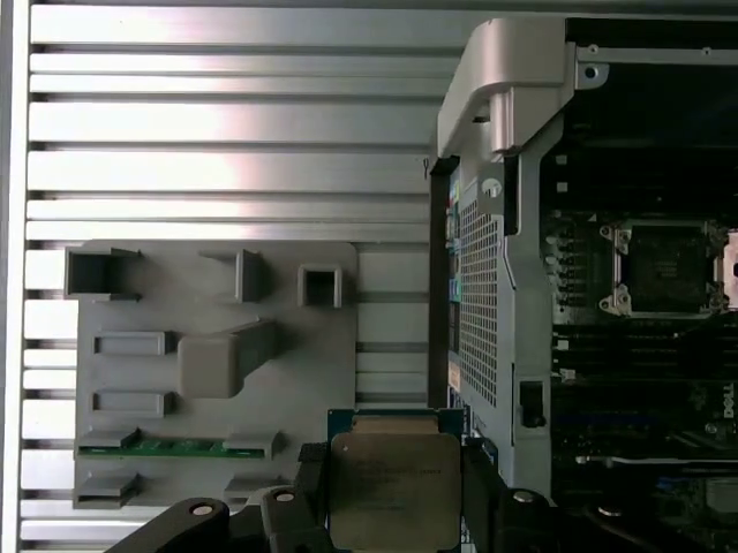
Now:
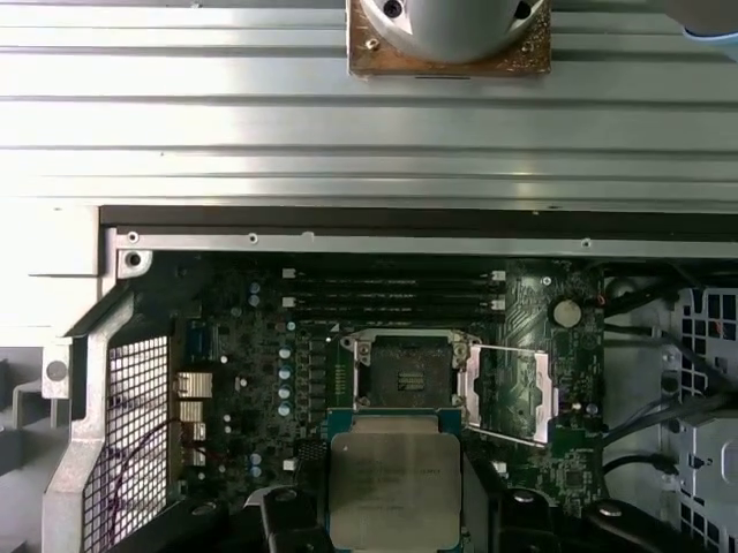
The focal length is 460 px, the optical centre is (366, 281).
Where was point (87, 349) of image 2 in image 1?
[517, 170]
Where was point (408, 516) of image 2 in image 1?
moved
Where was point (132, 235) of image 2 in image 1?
[592, 48]
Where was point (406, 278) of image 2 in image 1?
[660, 171]
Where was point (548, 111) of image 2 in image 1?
out of view
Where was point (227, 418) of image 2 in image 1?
hidden
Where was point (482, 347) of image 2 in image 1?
out of view
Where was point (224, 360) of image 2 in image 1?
hidden
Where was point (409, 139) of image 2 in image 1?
hidden
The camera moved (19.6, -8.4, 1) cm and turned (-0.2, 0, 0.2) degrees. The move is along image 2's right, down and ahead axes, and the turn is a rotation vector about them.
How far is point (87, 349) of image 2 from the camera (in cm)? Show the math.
Match in image 1: (517, 170)
Lens distortion: small
With the camera's turn undone = (517, 170) rotated by (0.2, 0, -0.2) degrees = (517, 168)
Disparity in x = 517 - 87 = 430 px
Pixels from centre = 517 - 366 = 151 px
Depth = (focal length · move right - pixels from centre · move ahead) / disparity = (460 · 19.6 - 151 · 1) / 430 = (9016 - 151) / 430 = 8865 / 430 = 20.6 cm
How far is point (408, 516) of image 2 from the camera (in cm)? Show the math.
Match in image 1: it moved, so can't triangulate
Depth by eye ≈ 14.8 cm
